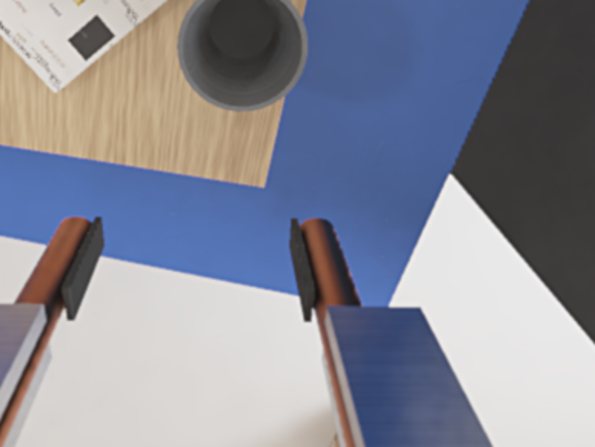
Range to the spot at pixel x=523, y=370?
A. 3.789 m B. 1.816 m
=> B
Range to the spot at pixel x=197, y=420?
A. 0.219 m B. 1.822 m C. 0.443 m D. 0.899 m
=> B
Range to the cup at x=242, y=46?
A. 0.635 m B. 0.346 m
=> B
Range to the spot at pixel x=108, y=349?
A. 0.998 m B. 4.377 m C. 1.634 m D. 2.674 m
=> C
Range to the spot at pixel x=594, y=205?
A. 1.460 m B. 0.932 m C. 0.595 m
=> C
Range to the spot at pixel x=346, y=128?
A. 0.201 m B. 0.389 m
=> B
